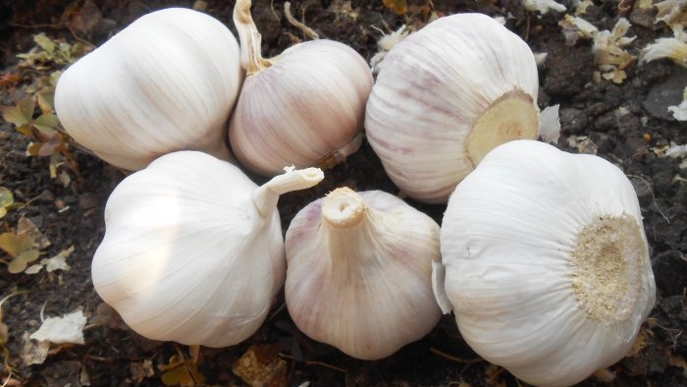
Taking depth into account, the tan root disc on bulb seen at column 608, row 267 and the papery white flake seen at column 62, row 329 are 16.0 cm apart.
From the viewpoint, the spot at column 644, row 142 is farther than the spot at column 167, row 231 by approximately 4.4 cm.
The z-distance from the camera to the tan root disc on bulb seen at column 608, row 267 is 26.9 cm.
The straight-line distance between the spot at column 644, row 142 and the spot at column 390, row 331 is 10.4 cm.
